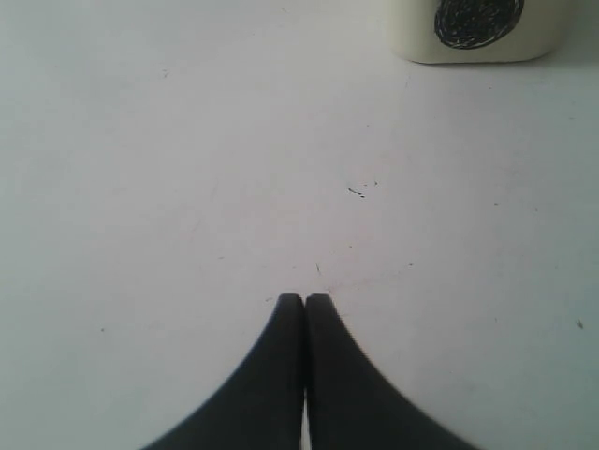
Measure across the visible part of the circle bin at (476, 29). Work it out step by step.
Real size ≈ 14.8 cm
Opposite edges: (388, 31), (563, 31)
Apparent size = 563 − 388 = 175 px
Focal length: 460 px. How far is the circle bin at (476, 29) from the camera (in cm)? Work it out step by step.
Distance from the camera = focal length × real size / apparent size = 460 × 14.8 / 175 = 38.9 cm
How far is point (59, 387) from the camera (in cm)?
24.3
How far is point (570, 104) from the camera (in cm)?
37.2
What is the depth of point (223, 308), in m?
0.266
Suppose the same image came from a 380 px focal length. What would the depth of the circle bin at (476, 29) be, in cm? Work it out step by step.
Distance from the camera = focal length × real size / apparent size = 380 × 14.8 / 175 = 32.1 cm
